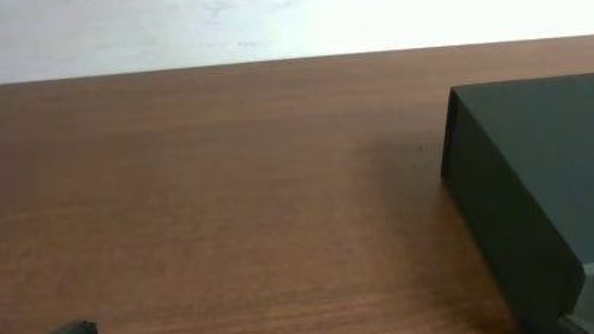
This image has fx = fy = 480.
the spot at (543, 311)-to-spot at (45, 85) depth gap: 37.0 centimeters
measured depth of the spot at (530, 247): 25.0 centimeters
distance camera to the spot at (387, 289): 30.2 centimeters
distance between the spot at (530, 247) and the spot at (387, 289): 9.4 centimeters
